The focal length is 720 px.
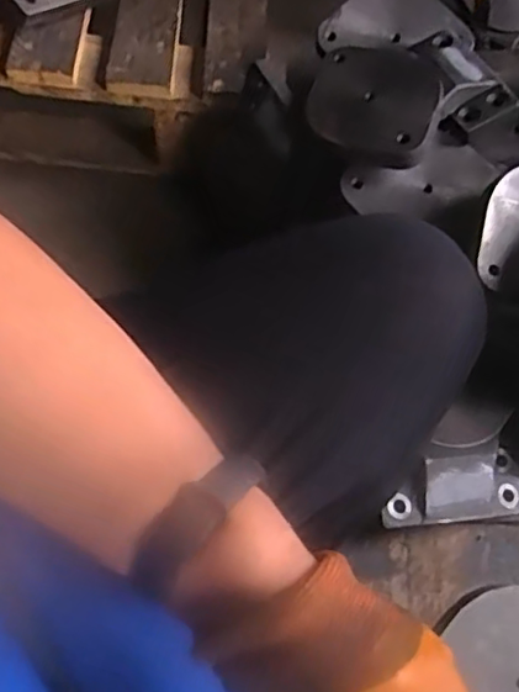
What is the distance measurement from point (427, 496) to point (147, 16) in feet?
2.21

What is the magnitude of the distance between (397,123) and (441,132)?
5.6 centimetres

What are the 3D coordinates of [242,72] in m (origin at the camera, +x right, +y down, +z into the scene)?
(-0.018, -0.322, 0.887)

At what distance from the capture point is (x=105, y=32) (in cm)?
90.6

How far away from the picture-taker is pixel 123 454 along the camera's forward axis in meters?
0.27

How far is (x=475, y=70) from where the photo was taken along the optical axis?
74.3cm

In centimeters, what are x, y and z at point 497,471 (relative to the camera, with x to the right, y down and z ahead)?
(21.4, 11.4, 63.0)

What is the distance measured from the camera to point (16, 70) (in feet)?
2.81

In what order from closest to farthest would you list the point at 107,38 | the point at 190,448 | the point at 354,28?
the point at 190,448 → the point at 354,28 → the point at 107,38

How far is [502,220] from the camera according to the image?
671mm

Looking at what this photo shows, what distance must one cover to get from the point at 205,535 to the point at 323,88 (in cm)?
62.1

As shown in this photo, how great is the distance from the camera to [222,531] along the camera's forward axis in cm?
26.3

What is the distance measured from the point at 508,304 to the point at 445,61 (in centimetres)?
28.7

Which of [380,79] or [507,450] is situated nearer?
[507,450]

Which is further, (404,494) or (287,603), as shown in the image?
(404,494)

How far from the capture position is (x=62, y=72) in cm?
86.0

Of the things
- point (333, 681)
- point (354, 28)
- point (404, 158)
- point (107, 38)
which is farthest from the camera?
point (107, 38)

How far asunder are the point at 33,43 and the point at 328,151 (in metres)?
0.39

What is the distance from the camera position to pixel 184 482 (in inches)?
10.64

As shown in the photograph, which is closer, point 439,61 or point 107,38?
point 439,61

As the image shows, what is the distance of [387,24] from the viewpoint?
0.82 m

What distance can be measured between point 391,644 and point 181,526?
88 mm

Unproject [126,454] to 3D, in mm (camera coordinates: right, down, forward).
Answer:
(-49, 41, 272)
